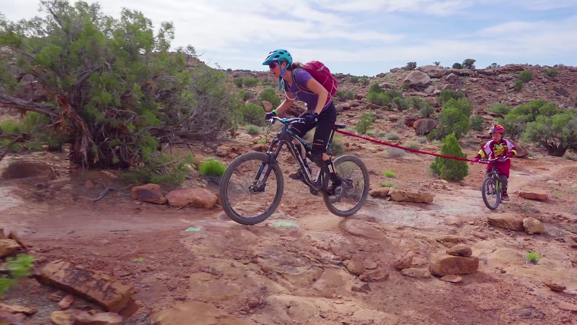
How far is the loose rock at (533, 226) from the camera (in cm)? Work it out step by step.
Opposite edges: (522, 225), (543, 225)
Real size ~ 32.1 cm
Size in the image = 543 - 522 = 21 px
Focal length ~ 390 px
Distance from the camera = focal length * real size / size in the image = 390 * 32.1 / 21 = 596.1 cm
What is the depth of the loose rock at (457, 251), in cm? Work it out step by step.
Opposite edges: (446, 250), (472, 253)
Real size ~ 29.2 cm
Size in the image = sqrt((472 - 446)**2 + (253 - 250)**2) = 26 px
Distance from the camera = focal length * real size / size in the image = 390 * 29.2 / 26 = 438.0 cm
